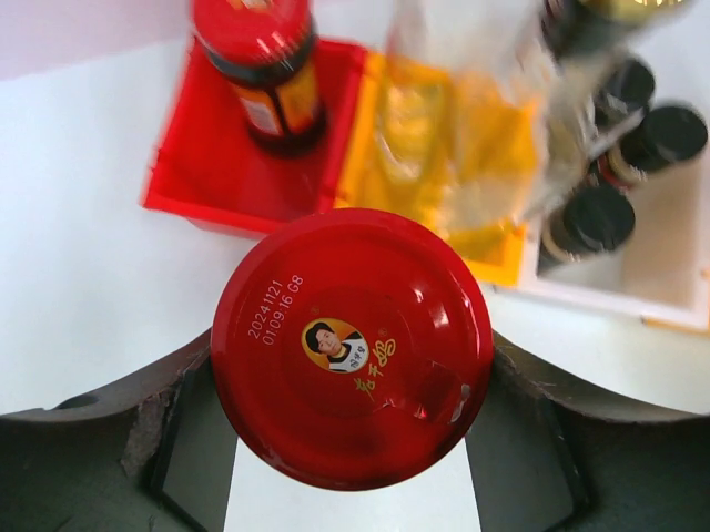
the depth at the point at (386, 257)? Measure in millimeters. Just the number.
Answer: 99
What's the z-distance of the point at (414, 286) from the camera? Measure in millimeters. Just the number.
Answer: 99
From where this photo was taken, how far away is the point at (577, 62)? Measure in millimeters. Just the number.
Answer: 119
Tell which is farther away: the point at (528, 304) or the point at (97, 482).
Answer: point at (528, 304)
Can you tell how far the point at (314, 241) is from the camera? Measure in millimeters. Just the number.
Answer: 99
